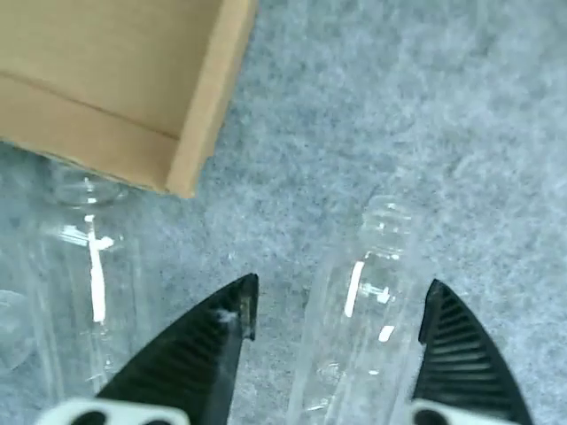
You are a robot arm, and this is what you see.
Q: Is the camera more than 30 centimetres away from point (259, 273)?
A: No
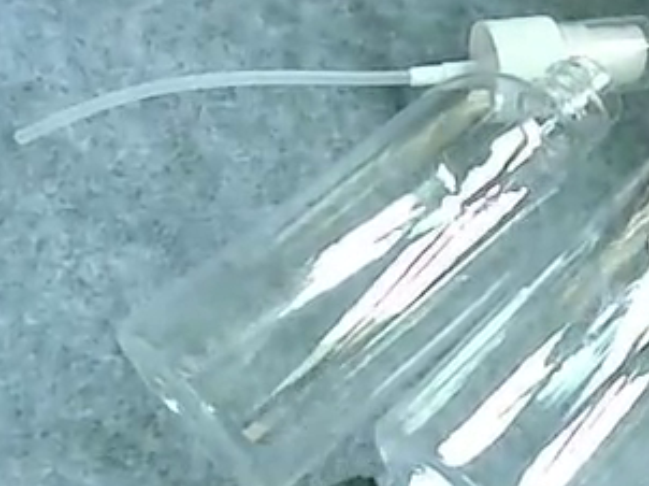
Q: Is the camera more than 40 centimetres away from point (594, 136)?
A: No
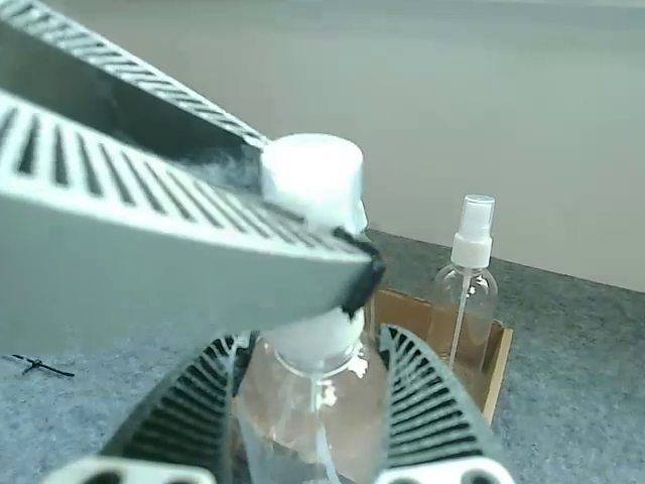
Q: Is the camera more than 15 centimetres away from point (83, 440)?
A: Yes
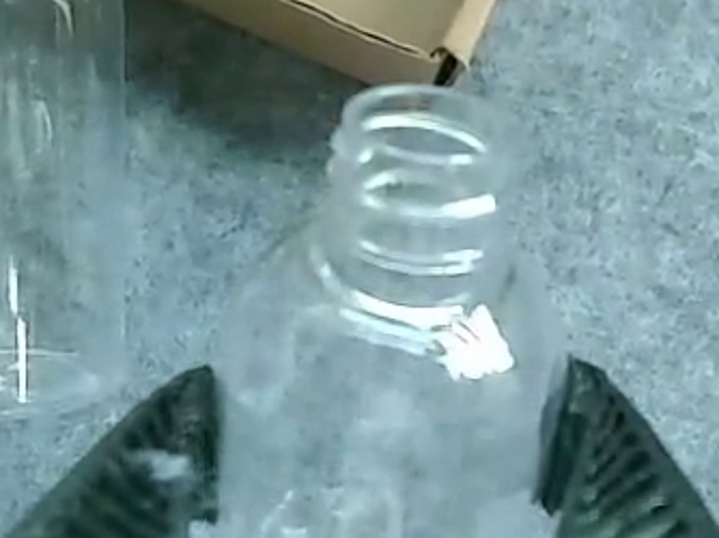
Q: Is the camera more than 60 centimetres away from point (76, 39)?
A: No
